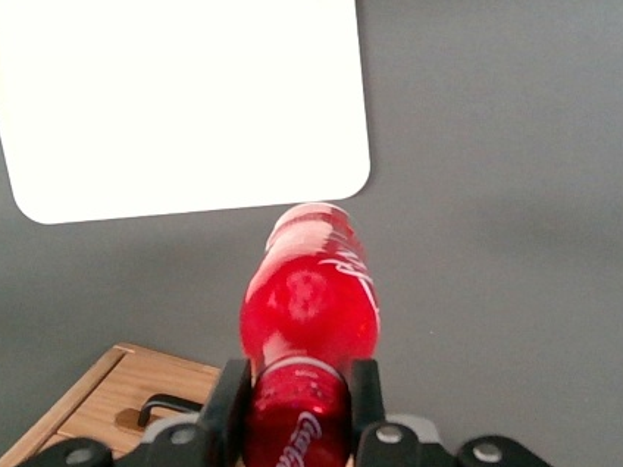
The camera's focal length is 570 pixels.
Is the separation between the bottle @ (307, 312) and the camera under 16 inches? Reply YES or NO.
YES

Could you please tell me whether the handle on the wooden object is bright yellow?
No, the handle on the wooden object is black.

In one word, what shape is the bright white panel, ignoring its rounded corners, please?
Rectangular

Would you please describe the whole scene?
A dark gripper is holding a shiny red bottle with white lettering above a plain grey surface. A bright white panel with rounded corners lies at the upper left, and part of a light wooden object with a handle is visible at the lower left.

